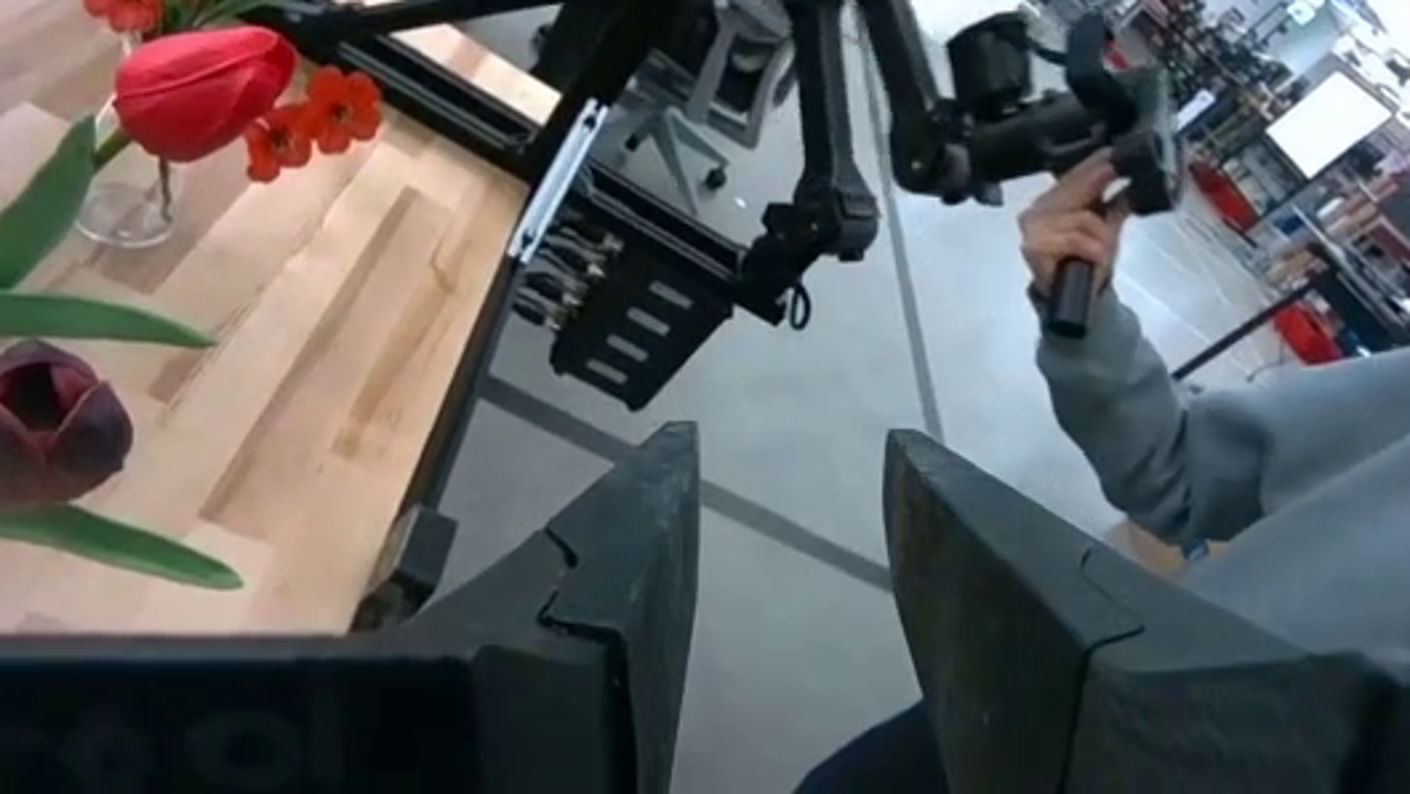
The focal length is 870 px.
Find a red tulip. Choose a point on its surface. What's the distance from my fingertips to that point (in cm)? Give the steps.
Where the fingertips would meet: pixel (805, 471), depth ~ 11.0 cm
Red tulip: pixel (201, 78), depth ~ 22.6 cm
Forward = object depth - fingertip depth = 22.6 - 11.0 = 11.6 cm
Right of the fingertips ~ -14.9 cm
Down from the fingertips ~ -8.3 cm
Straight-line distance = sqrt(forward**2 + right**2 + down**2) = sqrt(11.6**2 + (-14.9)**2 + (-8.3)**2) = 20.6 cm
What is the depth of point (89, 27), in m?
0.62
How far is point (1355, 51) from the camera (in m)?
4.48
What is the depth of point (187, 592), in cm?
42.7
